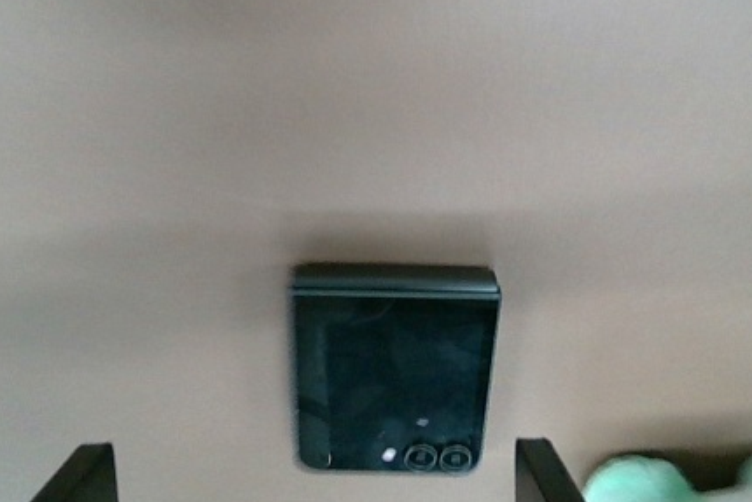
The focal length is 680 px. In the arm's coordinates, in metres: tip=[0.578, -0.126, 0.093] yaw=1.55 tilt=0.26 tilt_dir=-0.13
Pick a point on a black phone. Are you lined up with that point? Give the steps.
Black phone: at (394, 338)
Spot straight below the gripper: (332, 303)
Offset right in the picture ≈ 0.020 m
Offset up in the picture ≈ -0.014 m
Picture right, in the arm's axes = (cos(yaw), sin(yaw)) = (cos(1.55), sin(1.55)) = (0.021, 1.000)
Picture up, in the arm's axes = (-sin(yaw), cos(yaw)) = (-1.000, 0.021)
Move = offset right × picture right + offset up × picture up = 0.020 × (0.021, 1.000) + (-0.014) × (-1.000, 0.021) = (0.014, 0.020) m
New position = tip + move = (0.578, -0.126) + (0.014, 0.020) = (0.592, -0.106) m
Distance to move = √(0.014² + 0.020²) = 0.024 m
Lined up (within 0.02 m)? 0.024 ≥ 0.02, so no
